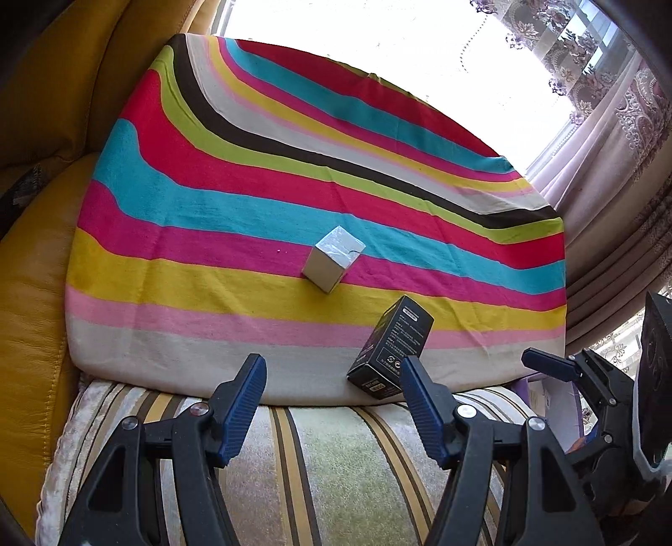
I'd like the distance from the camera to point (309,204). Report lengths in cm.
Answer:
29.6 centimetres
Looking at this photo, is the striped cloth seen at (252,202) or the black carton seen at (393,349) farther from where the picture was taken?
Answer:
the striped cloth
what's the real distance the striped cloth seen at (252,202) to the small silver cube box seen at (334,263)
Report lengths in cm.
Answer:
13.1 centimetres
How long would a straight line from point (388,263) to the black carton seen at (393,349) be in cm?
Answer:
13.1 centimetres
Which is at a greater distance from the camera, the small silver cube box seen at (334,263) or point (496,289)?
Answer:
point (496,289)
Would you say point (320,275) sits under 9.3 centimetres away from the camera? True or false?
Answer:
false
